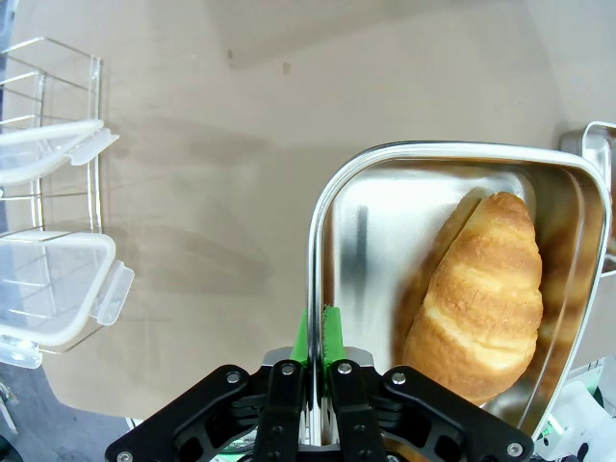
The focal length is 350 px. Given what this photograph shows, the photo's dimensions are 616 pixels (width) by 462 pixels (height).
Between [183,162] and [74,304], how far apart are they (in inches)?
8.58

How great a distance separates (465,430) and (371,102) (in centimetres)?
30.9

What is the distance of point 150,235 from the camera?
34.0 centimetres

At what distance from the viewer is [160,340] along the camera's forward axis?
361mm

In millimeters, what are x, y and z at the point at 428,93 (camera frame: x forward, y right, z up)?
(323, 124, 144)

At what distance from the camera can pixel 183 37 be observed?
0.304m

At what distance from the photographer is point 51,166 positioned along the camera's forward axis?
19.4 centimetres

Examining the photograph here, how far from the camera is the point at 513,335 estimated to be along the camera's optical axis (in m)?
0.124

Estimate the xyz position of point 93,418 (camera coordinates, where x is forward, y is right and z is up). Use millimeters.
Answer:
(1340, -1076, -927)

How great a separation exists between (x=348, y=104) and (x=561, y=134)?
27.2 cm

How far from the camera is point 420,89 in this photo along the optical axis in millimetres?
322

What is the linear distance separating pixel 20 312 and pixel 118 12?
38.8 cm

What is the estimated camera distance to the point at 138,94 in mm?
313

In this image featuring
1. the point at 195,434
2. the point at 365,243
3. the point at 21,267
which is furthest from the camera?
the point at 21,267

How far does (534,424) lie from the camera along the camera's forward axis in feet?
0.457

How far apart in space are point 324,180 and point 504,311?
23.5cm

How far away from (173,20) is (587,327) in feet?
2.225

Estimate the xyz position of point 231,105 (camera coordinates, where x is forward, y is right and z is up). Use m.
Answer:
(0.319, -0.075, 0.125)

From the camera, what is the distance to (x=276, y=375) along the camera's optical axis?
0.334 feet

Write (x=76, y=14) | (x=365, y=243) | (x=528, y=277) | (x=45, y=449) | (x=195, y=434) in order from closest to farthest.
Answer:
1. (x=195, y=434)
2. (x=528, y=277)
3. (x=365, y=243)
4. (x=76, y=14)
5. (x=45, y=449)

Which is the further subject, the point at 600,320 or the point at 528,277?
the point at 600,320

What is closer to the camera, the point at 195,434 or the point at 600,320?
the point at 195,434

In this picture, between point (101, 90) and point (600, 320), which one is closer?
point (101, 90)
